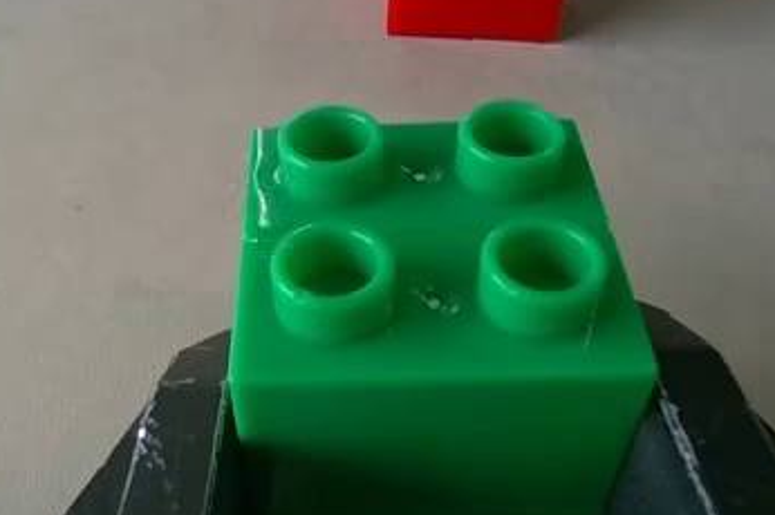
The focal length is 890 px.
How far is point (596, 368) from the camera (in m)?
0.07
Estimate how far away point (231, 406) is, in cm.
7.4
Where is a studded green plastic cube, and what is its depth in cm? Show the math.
Position in the image: (442, 357)
Edge pixels: (231, 358), (649, 347)
Size in the image = sqrt((649 - 231)^2 + (358 - 347)^2) = 418 px
True size: about 3.2 cm
Distance from the camera = focal length * true size / size in the image = 890 * 3.2 / 418 = 6.8 cm
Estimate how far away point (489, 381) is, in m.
0.07
